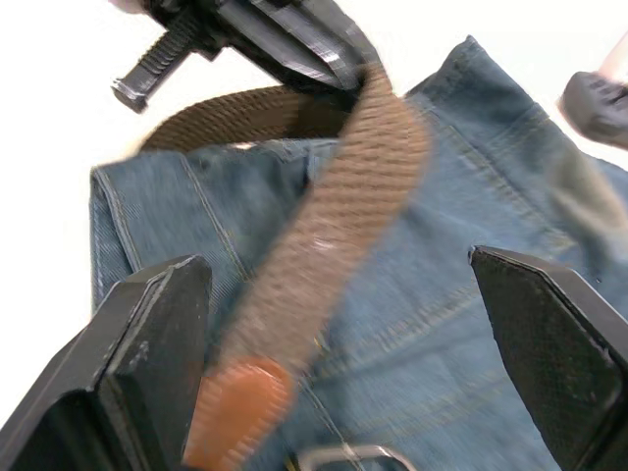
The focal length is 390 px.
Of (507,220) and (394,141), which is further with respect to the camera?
(507,220)

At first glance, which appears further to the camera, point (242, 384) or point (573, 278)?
point (242, 384)

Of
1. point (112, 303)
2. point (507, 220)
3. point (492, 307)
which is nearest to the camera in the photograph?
point (112, 303)

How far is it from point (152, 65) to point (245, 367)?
0.407ft

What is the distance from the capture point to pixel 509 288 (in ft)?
0.277

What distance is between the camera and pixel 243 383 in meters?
0.102

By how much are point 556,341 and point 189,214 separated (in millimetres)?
159

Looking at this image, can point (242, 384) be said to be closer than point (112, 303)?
No

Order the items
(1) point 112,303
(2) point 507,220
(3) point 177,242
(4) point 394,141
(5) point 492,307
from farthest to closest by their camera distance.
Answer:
(2) point 507,220, (3) point 177,242, (4) point 394,141, (5) point 492,307, (1) point 112,303

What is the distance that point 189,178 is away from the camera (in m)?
0.199

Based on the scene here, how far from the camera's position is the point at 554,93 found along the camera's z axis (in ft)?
1.431

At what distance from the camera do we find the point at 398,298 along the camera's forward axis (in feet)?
0.624

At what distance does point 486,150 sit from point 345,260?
0.667 ft

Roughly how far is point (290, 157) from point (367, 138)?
9.6 centimetres

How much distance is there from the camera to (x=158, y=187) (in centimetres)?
19.2

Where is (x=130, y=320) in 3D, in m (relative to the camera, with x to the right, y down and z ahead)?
(-0.030, 0.015, 0.064)

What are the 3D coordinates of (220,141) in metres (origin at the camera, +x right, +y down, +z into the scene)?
(-0.053, -0.053, 0.226)

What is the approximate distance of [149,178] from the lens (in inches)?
7.65

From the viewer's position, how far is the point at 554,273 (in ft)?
0.242

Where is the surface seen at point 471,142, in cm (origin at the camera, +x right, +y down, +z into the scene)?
(11.7, -6.6, 28.1)

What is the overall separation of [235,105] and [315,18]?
9.8 cm

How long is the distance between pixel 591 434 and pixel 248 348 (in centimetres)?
7.8

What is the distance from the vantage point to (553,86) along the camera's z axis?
0.448 metres
